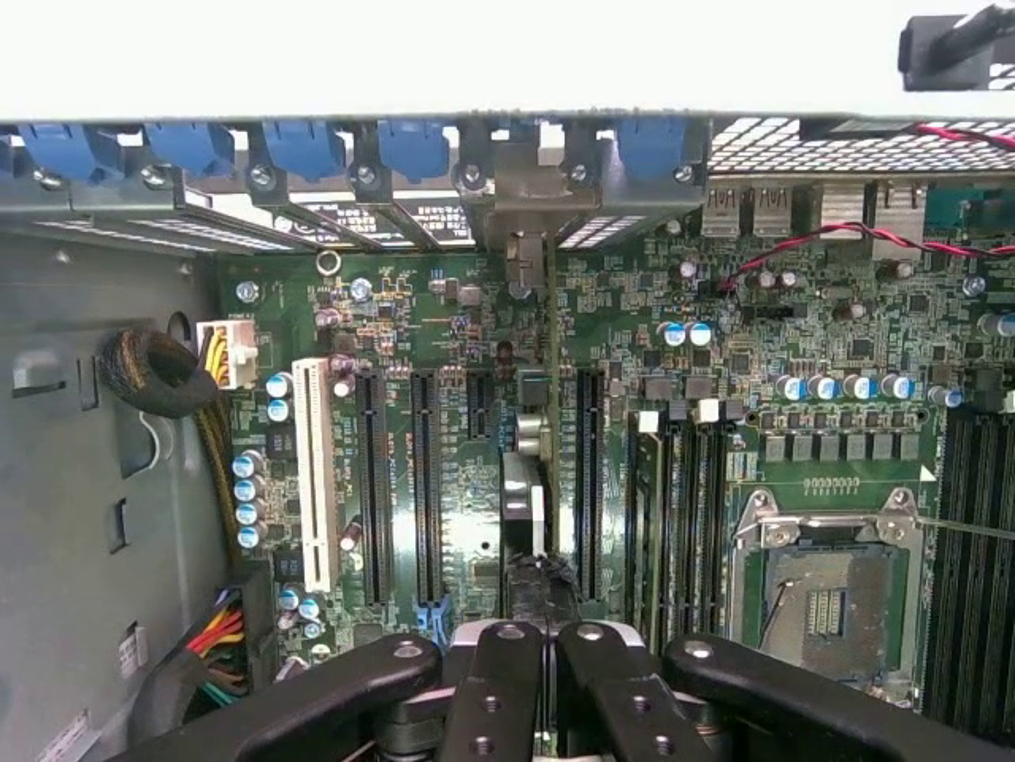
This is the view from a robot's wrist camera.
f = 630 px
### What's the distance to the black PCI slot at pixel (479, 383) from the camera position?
22.6 cm

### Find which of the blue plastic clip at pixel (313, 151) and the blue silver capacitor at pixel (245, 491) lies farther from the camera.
The blue silver capacitor

